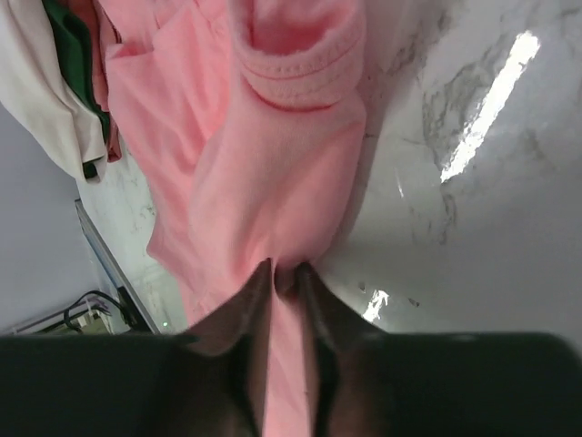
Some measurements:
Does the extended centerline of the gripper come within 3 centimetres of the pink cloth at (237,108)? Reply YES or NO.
NO
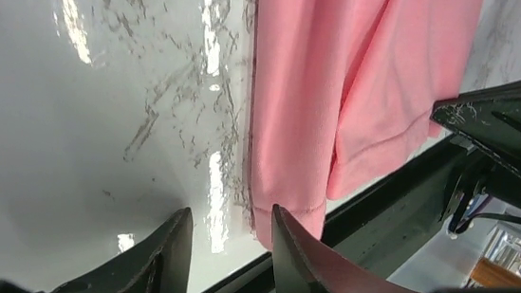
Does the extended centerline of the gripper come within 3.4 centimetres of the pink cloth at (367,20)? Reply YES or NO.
NO
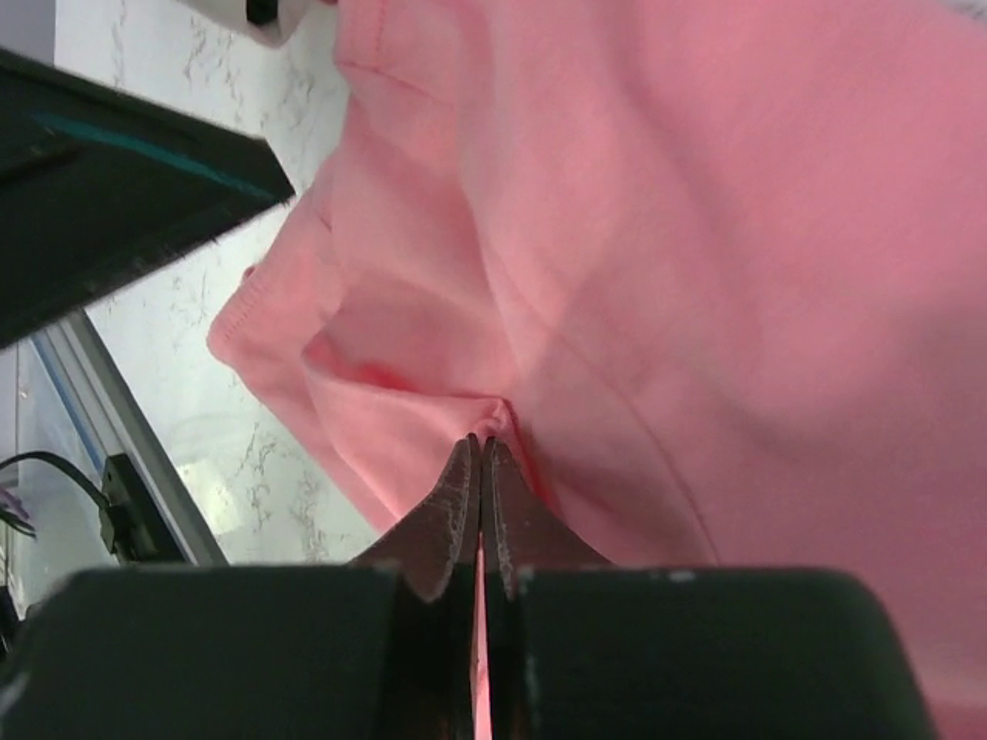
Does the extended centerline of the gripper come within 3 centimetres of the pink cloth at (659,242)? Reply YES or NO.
NO
